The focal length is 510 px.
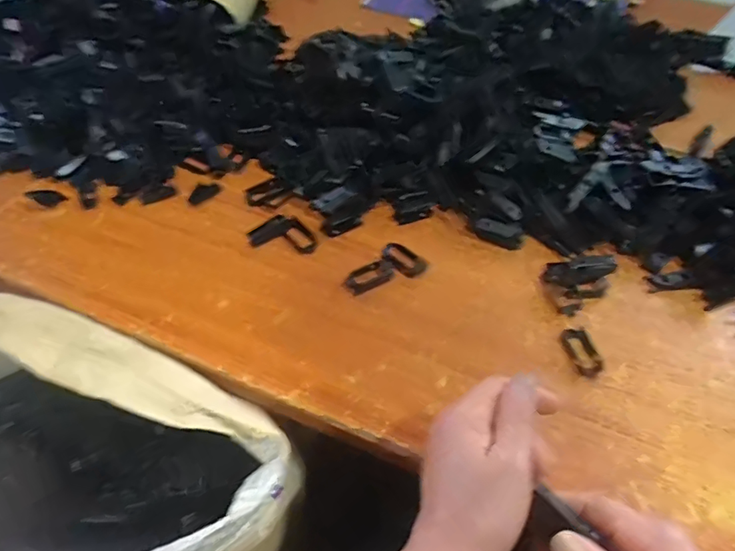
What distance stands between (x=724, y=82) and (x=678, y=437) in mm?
812

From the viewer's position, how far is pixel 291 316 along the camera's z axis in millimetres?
480

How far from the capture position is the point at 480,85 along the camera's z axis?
604 mm

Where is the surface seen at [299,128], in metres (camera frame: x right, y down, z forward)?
(-0.080, -0.172, 0.603)

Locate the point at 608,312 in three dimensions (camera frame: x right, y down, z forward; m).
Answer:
(0.238, 0.036, 0.507)

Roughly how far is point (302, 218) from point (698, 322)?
41.2 centimetres

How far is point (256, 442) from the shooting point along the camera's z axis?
0.399 m

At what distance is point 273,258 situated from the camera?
20.68 inches

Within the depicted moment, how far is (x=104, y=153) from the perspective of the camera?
0.599m

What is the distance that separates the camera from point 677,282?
1.724ft

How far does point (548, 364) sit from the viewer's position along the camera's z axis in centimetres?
45.9

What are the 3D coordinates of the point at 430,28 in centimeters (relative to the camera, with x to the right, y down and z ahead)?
(10.0, -39.2, 81.5)

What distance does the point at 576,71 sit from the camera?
0.782 meters

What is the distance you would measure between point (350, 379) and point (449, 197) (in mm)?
242

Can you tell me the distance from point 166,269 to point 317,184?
179mm

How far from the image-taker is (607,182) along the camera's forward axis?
549 mm

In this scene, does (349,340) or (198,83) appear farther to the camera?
(198,83)

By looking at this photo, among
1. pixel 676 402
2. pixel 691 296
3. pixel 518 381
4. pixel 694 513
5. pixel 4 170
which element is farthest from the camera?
pixel 4 170

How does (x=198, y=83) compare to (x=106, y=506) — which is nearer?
(x=106, y=506)

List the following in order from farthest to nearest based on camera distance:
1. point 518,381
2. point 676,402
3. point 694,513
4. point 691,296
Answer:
point 691,296, point 676,402, point 694,513, point 518,381

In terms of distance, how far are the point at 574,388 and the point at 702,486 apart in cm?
11.5

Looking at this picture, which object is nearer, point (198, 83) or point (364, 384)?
point (364, 384)
